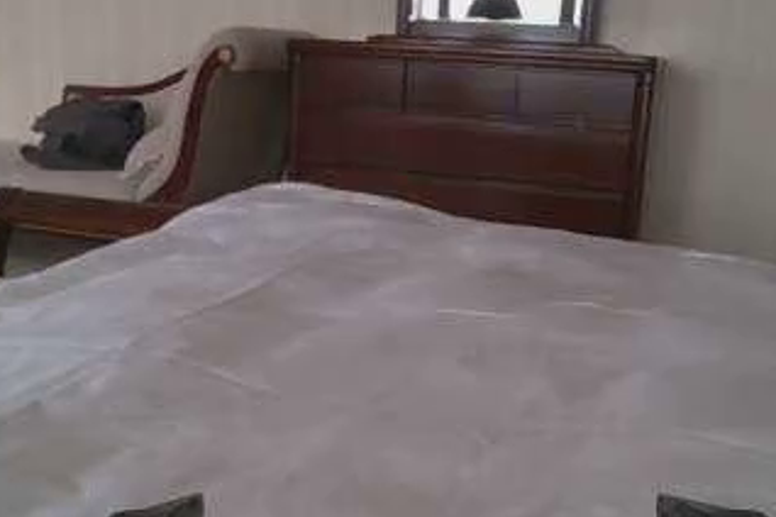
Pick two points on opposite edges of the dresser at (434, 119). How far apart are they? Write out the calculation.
Actual size: about 112.4 cm
Opposite edges: (294, 101), (644, 147)
Apparent size = sqrt((644 - 294)^2 + (147 - 101)^2) = 353 px
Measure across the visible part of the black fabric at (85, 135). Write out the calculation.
Actual size: about 34.7 cm
Opposite edges: (42, 135), (140, 135)
Apparent size = 140 - 42 = 98 px
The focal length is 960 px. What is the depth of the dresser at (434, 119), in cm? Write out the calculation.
Distance from the camera = focal length * actual size / apparent size = 960 * 112.4 / 353 = 305.7 cm
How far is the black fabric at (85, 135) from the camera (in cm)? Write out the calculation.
Distance from the camera = focal length * actual size / apparent size = 960 * 34.7 / 98 = 339.9 cm
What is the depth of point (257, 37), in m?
2.968
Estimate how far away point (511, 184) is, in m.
2.962
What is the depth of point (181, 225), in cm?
133.7
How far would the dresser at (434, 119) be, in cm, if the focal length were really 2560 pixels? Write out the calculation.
Distance from the camera = focal length * actual size / apparent size = 2560 * 112.4 / 353 = 815.1 cm
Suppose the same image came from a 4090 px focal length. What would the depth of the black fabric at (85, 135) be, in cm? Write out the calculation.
Distance from the camera = focal length * actual size / apparent size = 4090 * 34.7 / 98 = 1448.2 cm
